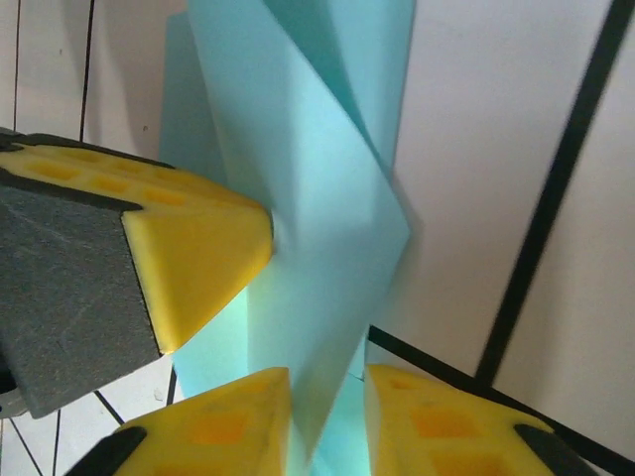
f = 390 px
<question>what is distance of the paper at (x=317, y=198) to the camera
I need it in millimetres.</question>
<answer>Estimated at 99 mm.</answer>
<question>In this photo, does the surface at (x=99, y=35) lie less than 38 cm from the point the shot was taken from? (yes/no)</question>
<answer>yes</answer>
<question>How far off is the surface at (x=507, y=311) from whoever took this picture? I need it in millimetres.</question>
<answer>It's about 75 mm away.</answer>
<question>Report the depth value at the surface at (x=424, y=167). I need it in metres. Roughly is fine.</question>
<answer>It's roughly 0.08 m from the lens.</answer>
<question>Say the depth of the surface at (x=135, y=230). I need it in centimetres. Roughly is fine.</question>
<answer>It's 8 cm away.</answer>
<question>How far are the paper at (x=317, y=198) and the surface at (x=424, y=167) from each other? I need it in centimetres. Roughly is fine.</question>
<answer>That's roughly 3 cm.</answer>
